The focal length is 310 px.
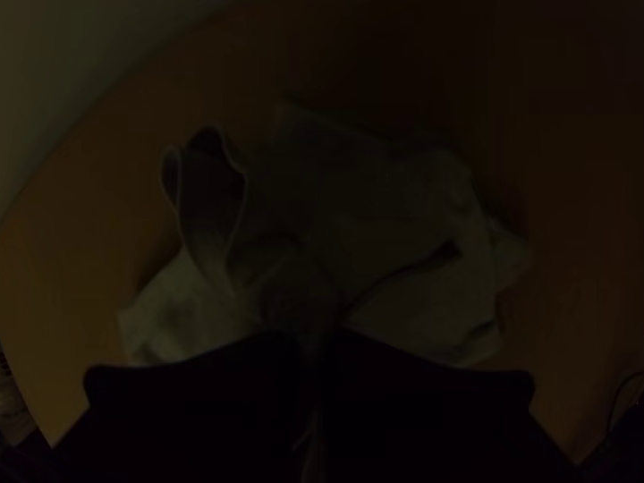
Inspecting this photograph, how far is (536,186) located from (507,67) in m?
0.143

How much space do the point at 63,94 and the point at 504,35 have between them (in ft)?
1.840

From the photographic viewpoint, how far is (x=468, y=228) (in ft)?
0.679

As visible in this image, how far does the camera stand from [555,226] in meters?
0.253

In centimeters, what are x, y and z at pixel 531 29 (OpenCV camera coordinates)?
(28.5, -28.4, 26.5)

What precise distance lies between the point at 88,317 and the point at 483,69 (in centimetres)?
53.2

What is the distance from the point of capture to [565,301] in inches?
9.78

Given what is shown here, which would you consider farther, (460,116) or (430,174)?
(460,116)

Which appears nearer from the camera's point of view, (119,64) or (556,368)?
(556,368)

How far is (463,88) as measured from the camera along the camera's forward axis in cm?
26.6

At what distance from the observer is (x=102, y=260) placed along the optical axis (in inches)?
11.07

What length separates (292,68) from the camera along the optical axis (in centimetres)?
27.8

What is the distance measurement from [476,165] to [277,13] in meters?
0.275

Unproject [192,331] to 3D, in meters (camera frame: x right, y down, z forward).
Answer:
(-0.106, 0.074, 0.231)

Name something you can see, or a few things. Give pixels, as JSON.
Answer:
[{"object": "t-shirt", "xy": [401, 224]}]

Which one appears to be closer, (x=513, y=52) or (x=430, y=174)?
(x=430, y=174)

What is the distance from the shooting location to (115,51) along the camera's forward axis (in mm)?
264

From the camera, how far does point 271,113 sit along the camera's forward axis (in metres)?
0.277
